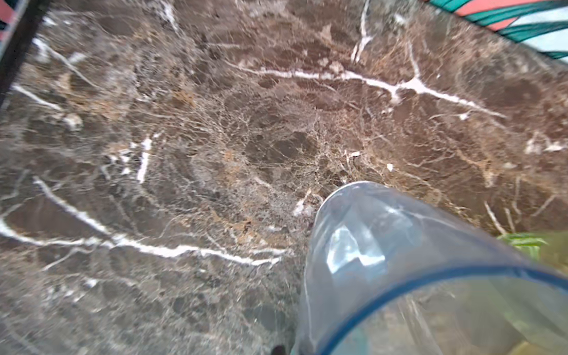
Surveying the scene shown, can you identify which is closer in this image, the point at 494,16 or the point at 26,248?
the point at 26,248

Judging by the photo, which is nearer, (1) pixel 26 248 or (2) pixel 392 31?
(1) pixel 26 248

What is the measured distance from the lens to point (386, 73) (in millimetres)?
348

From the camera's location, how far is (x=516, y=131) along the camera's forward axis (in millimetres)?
354

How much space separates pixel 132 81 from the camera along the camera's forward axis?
329 mm

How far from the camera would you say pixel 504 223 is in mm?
345

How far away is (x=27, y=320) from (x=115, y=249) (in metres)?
0.088

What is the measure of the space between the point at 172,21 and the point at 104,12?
0.208 feet

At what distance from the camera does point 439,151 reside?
346 mm

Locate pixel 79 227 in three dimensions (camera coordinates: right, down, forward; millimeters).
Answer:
(-180, 41, 315)

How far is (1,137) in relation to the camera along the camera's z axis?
0.316 m

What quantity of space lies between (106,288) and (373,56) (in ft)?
1.063

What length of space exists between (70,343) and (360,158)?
0.980 ft

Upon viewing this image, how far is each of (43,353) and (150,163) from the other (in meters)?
0.172

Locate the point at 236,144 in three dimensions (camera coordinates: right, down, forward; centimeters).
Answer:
(-4.4, -3.1, 33.1)

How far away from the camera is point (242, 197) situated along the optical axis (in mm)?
328

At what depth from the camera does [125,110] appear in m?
0.326

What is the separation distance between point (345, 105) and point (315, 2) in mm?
104

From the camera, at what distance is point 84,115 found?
32.3 cm

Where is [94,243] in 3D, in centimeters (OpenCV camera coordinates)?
(-16.6, 5.4, 31.5)

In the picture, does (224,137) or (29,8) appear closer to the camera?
(224,137)
